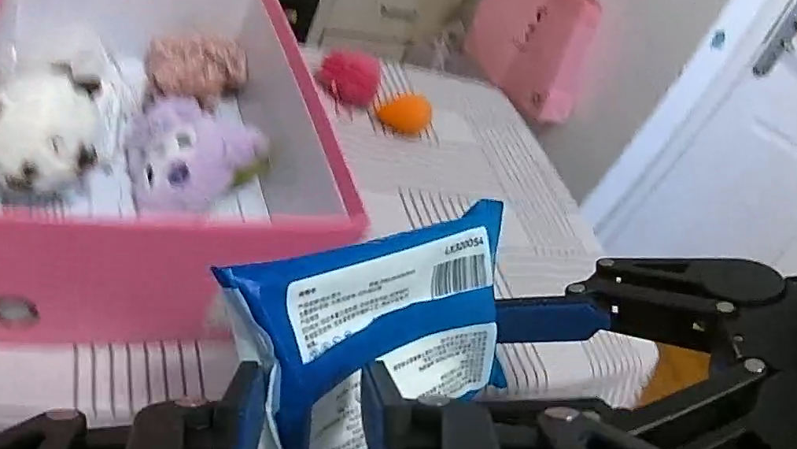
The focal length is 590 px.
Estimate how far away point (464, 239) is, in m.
0.198
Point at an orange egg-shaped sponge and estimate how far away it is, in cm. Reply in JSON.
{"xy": [407, 113], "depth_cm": 54.3}
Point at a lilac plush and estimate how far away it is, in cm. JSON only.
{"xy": [185, 155], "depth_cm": 36.3}
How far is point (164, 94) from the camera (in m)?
0.414
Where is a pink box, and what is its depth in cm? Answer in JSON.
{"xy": [58, 280], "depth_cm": 25.9}
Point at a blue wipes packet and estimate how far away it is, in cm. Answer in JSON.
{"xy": [407, 301], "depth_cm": 18.0}
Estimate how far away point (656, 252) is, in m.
1.247
